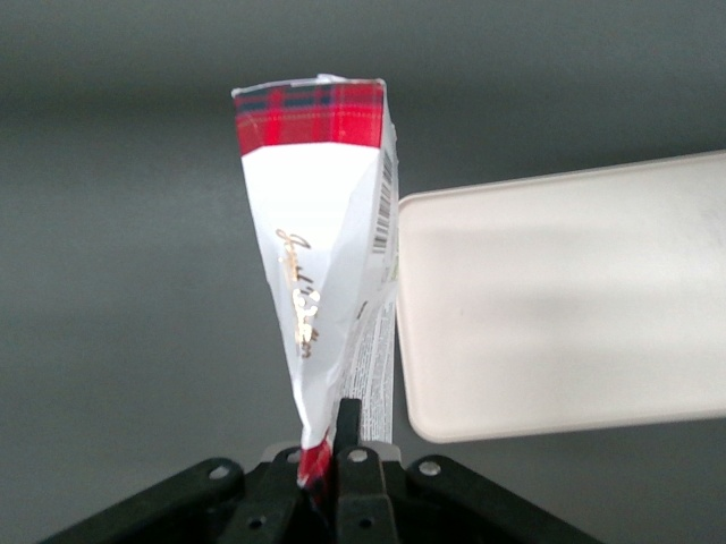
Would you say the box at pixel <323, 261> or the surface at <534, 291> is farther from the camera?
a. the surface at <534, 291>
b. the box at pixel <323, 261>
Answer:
a. the surface at <534, 291>
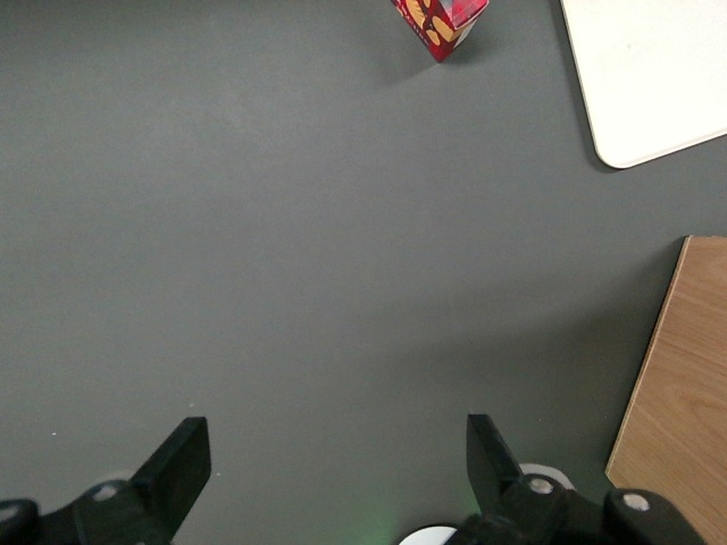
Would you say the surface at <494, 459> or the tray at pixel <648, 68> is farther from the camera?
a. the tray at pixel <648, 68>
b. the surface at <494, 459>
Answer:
a. the tray at pixel <648, 68>
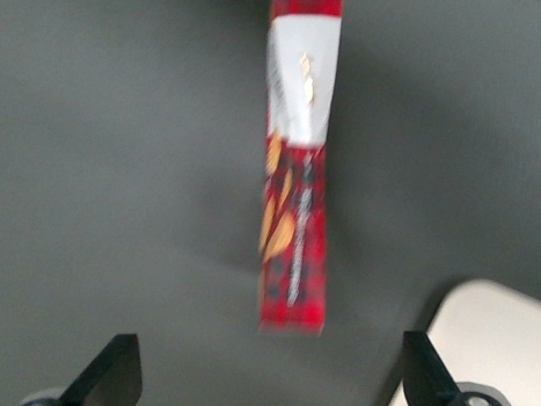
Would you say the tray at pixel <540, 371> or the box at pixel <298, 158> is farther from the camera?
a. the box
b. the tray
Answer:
b. the tray
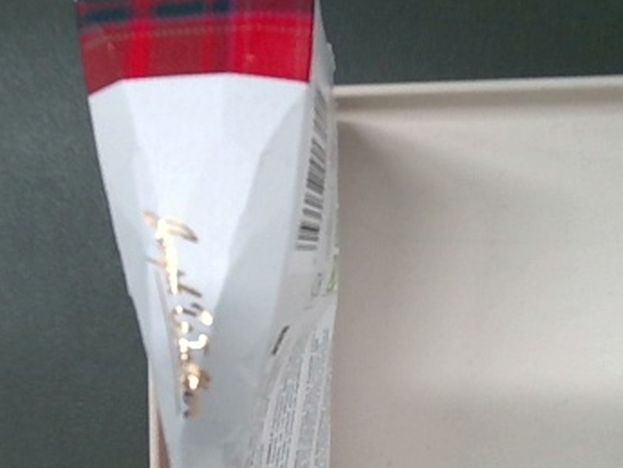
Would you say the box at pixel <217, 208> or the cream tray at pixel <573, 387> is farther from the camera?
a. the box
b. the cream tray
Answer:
b. the cream tray
